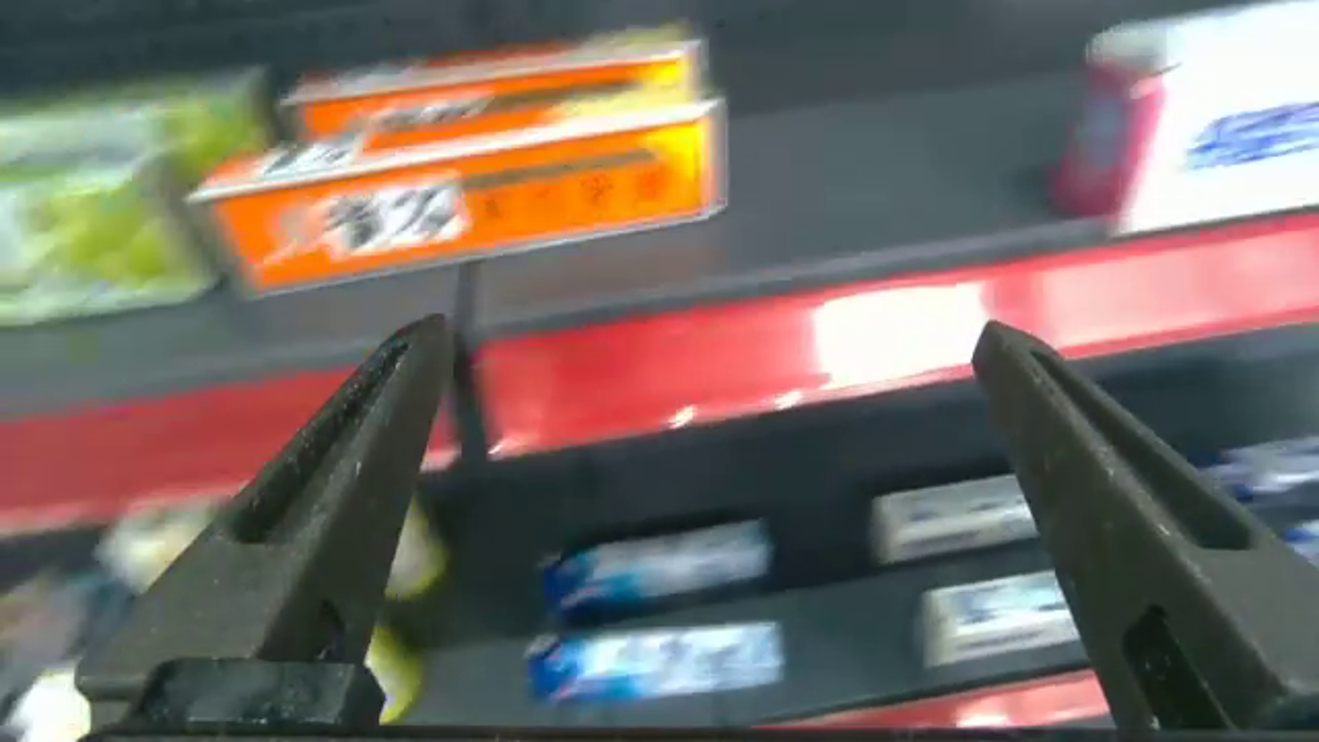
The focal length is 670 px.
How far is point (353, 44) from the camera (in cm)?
42.3
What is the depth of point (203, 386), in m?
0.231
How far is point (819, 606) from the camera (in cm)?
60.6
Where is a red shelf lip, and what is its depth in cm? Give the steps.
Pixel: (703, 363)
Opposite edges: (895, 278), (913, 384)
Apparent size = √((913 − 895)² + (384 − 278)²) = 108 px
True size ≈ 4.1 cm
Depth = focal length × true size ÷ apparent size = 670 × 4.1 ÷ 108 = 25.4 cm
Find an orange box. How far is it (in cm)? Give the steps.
Pixel: (332, 209)
Opposite edges: (218, 228), (722, 146)
Apparent size = √((722 − 218)² + (228 − 146)²) = 511 px
True size ≈ 19.2 cm
Depth = focal length × true size ÷ apparent size = 670 × 19.2 ÷ 511 = 25.2 cm
